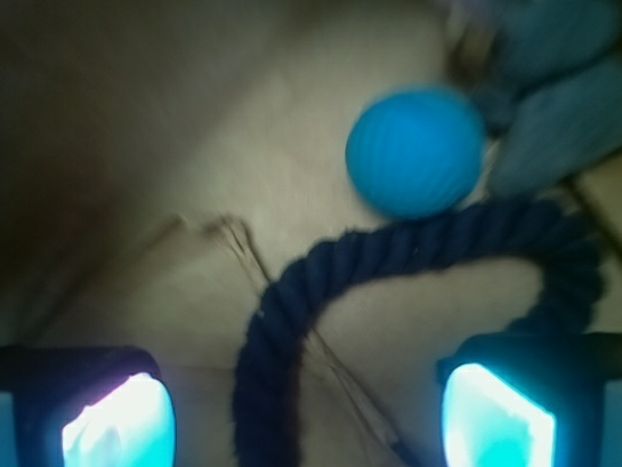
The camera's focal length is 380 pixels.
Does the round teal-blue ball seen at (415, 150) fit in 0.02 m of space side to side?
Answer: no
Tell me the distance from the viewpoint to the grey plush toy seen at (570, 74).
Answer: about 0.098 m
I'd like the distance from the camera to the round teal-blue ball seen at (415, 150).
Answer: about 0.103 m
Distance of the grey plush toy seen at (570, 74) relative to the round teal-blue ball seen at (415, 150)?
Answer: about 0.048 m
